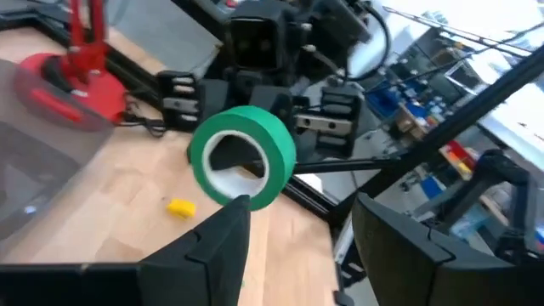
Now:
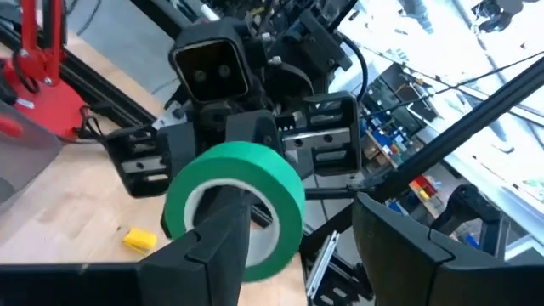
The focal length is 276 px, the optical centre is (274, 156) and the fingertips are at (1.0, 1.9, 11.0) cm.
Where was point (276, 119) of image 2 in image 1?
[294, 98]
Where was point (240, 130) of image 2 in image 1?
[262, 99]
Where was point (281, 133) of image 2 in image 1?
[295, 109]
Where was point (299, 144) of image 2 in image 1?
[308, 123]
